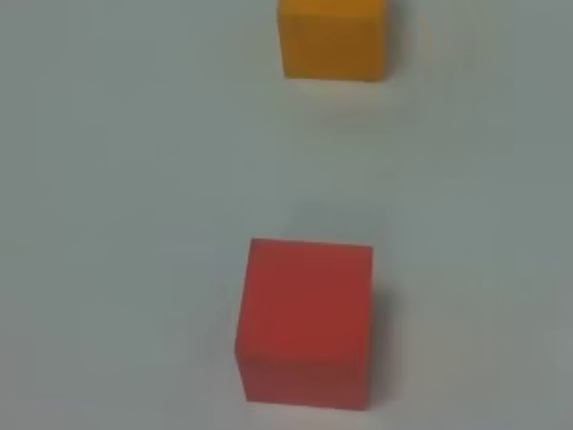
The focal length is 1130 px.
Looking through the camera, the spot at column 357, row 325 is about 35 cm away.
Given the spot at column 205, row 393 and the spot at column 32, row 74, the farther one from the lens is the spot at column 32, row 74.
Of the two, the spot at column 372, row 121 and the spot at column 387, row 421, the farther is the spot at column 372, row 121.
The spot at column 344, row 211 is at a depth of 43 cm.
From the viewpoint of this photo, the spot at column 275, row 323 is 36 cm away.
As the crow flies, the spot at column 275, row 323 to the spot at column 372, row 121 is 12 cm.
